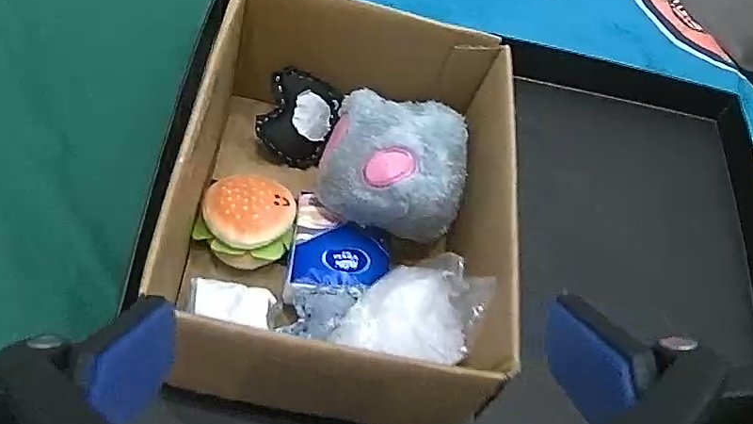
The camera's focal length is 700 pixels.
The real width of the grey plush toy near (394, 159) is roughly 0.072m.
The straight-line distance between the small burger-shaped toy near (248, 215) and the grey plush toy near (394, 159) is 0.078m.
